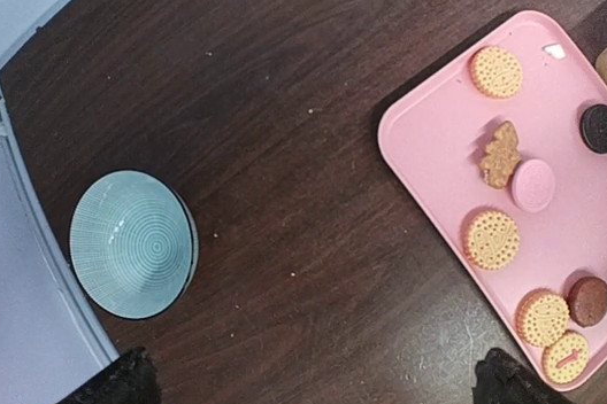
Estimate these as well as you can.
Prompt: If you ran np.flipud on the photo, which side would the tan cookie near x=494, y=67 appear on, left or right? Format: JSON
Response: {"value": "right"}

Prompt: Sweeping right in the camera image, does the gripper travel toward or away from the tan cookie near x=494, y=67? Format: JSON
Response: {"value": "toward"}

